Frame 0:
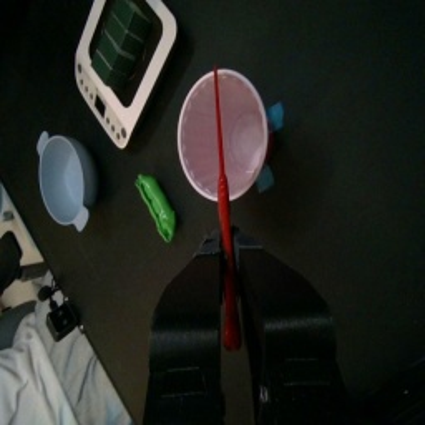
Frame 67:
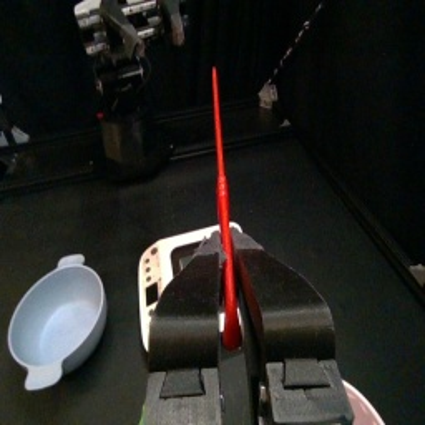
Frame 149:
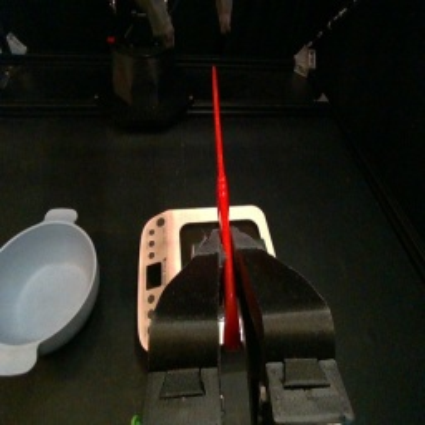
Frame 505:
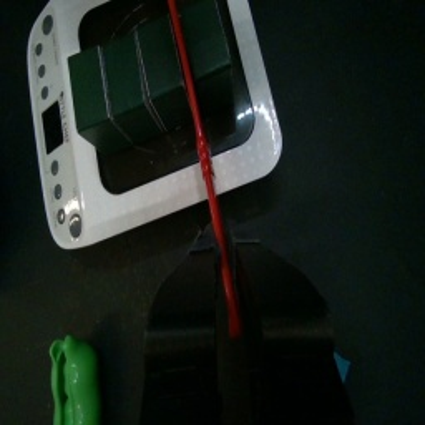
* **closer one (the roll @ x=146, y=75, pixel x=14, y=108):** the roll @ x=146, y=75
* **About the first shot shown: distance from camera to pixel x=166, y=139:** 405mm
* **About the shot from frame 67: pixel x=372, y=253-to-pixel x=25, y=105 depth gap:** 265mm
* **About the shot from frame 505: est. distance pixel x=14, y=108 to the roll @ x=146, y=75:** 172mm
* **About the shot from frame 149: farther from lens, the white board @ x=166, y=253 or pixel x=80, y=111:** pixel x=80, y=111
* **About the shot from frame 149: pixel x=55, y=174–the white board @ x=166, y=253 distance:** 245mm
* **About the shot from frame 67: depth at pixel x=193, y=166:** 720mm
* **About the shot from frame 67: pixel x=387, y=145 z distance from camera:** 464mm
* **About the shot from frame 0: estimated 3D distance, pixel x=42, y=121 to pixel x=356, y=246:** 621mm
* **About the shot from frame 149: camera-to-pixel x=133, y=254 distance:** 369mm
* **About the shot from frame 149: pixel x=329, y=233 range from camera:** 426mm
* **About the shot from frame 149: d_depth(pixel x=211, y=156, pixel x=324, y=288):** 140mm
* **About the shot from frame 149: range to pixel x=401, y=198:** 453mm
